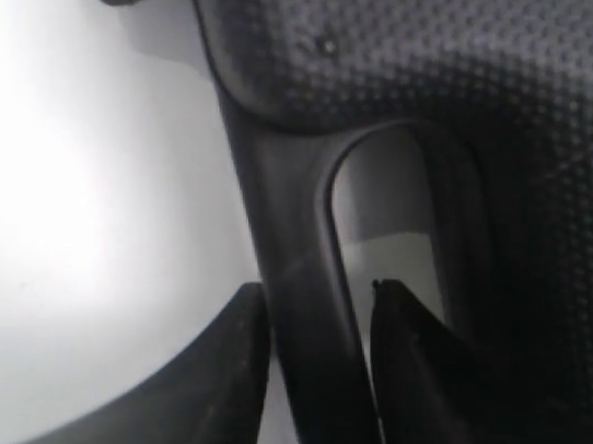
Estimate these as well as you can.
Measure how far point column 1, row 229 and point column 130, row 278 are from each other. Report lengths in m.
0.03 meters.
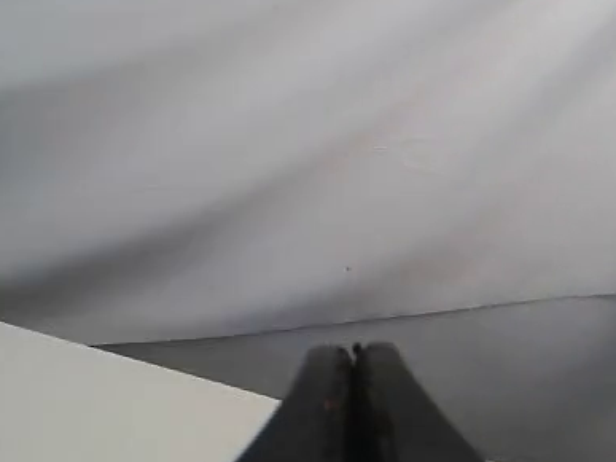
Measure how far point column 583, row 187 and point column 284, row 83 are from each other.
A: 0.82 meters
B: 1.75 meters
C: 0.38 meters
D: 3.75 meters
C: 0.38 meters
